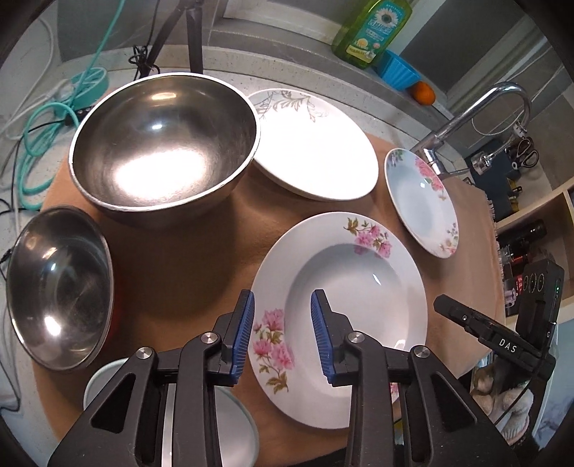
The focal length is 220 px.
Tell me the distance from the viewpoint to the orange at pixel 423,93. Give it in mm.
It's about 379 mm away.
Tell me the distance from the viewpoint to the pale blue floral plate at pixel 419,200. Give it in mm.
It's about 305 mm away.
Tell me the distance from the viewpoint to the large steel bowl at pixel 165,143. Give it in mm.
It's about 161 mm away.
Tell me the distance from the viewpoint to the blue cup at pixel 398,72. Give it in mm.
It's about 332 mm away.
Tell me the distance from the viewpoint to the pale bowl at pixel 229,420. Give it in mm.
It's about 98 mm away.
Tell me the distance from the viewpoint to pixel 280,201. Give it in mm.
It's about 213 mm away.
